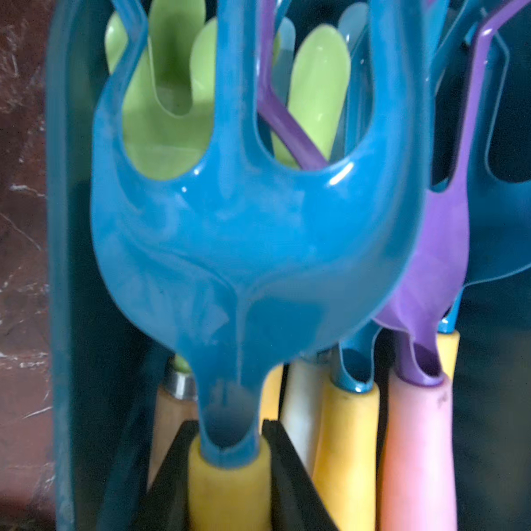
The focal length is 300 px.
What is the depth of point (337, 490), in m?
0.101
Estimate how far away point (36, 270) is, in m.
0.145
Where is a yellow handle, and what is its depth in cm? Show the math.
Location: (344, 469)
Edge pixels: (316, 455), (375, 457)
Span in the image = √((375 - 316)² + (457 - 455)²) = 59 px
Physical span ≈ 1.9 cm
Depth = focal length × physical span / span in the image = 300 × 1.9 / 59 = 9.7 cm
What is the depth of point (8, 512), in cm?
14.9
